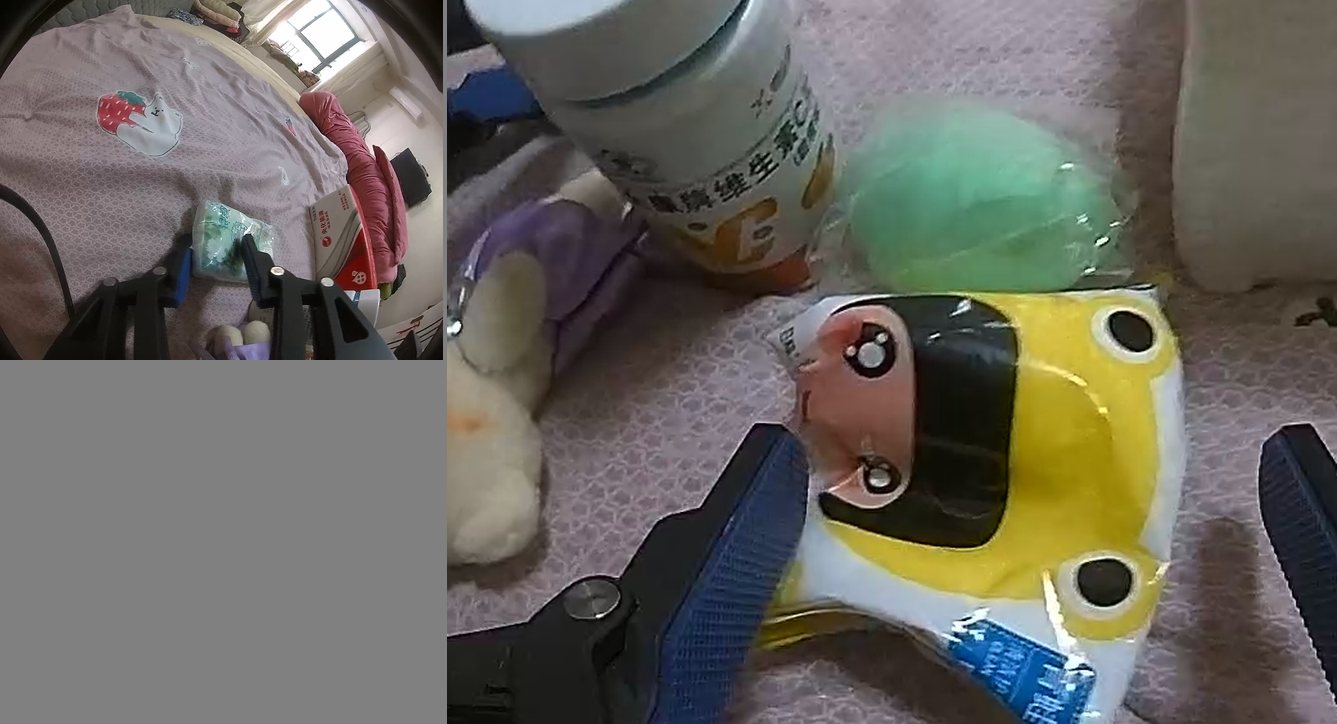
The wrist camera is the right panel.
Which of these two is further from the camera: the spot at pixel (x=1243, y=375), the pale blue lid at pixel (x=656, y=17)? spot at pixel (x=1243, y=375)
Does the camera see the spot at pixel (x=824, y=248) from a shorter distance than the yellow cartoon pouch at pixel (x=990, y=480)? nope
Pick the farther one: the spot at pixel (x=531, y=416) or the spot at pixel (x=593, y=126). spot at pixel (x=531, y=416)
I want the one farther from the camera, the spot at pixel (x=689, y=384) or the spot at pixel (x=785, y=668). spot at pixel (x=689, y=384)
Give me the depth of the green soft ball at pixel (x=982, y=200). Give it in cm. 13.2
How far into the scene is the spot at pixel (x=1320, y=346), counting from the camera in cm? 13.6
